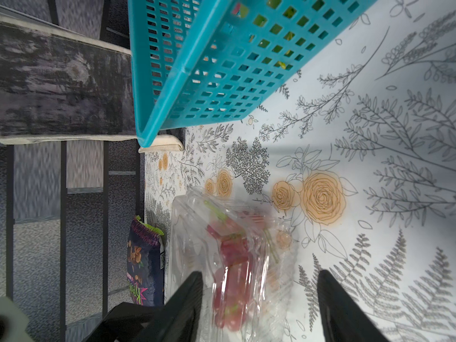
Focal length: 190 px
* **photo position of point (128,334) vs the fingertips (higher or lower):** lower
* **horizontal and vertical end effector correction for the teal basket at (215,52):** 2.5 cm left; 9.6 cm up
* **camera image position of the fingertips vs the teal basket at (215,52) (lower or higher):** lower
